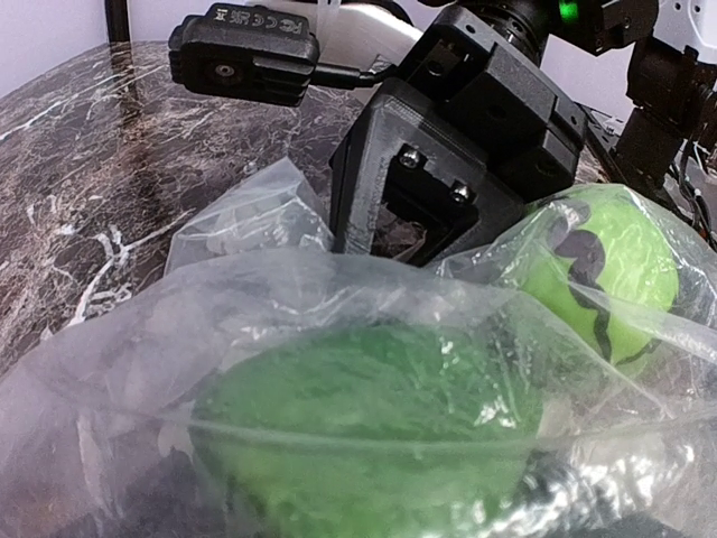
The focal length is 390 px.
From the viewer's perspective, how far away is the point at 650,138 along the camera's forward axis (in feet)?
0.899

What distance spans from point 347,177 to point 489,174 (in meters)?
0.050

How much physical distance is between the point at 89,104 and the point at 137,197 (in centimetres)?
19.4

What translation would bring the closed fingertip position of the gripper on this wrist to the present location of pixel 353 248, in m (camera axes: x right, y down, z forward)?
(-0.001, -0.061, 0.026)

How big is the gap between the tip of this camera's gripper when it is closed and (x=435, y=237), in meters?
0.089

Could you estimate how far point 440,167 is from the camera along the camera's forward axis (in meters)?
0.122

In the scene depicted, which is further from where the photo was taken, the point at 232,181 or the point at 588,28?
the point at 232,181

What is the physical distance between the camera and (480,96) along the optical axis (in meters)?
0.108

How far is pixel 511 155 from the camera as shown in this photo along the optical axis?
11.7 cm

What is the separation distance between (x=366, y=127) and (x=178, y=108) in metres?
0.244

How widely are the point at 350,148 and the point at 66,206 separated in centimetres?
18.3

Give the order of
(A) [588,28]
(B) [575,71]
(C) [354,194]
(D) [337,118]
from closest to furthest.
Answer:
(C) [354,194], (A) [588,28], (D) [337,118], (B) [575,71]

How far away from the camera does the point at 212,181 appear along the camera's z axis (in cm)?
21.9

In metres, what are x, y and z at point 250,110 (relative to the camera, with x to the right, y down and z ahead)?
(-0.081, -0.132, 0.291)

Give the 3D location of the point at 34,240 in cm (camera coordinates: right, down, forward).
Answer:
(-18.0, -1.7, 16.8)

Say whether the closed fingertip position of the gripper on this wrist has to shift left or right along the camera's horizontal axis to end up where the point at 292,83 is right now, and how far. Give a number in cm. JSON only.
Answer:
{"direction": "left", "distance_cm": 2.2}

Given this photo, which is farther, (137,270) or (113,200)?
(113,200)

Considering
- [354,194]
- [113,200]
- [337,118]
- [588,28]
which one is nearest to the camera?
[354,194]

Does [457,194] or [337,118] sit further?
[337,118]

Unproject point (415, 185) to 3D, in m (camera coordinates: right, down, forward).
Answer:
(0.023, -0.029, 0.130)

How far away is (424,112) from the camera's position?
0.122 metres

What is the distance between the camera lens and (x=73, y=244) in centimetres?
17.1

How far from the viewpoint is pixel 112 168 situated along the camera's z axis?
0.219 metres

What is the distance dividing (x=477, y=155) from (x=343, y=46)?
6.6cm

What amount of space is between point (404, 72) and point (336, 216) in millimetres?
60

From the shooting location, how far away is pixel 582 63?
436mm
